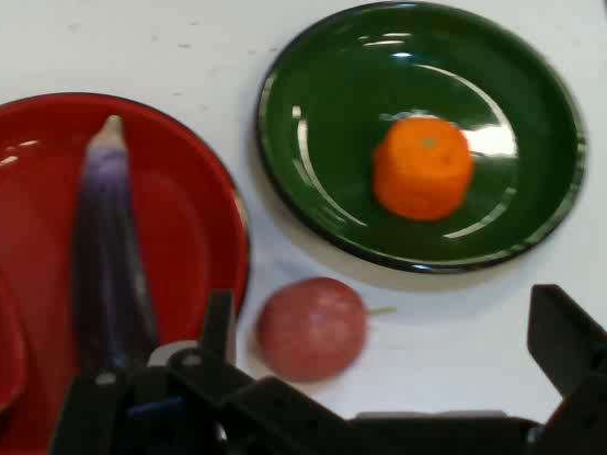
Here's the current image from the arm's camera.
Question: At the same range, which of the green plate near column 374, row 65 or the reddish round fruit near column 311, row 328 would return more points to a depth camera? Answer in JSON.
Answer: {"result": "the green plate"}

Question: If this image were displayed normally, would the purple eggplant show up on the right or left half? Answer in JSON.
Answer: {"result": "left"}

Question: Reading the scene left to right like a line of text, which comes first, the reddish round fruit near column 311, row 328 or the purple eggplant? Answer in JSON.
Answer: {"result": "the purple eggplant"}

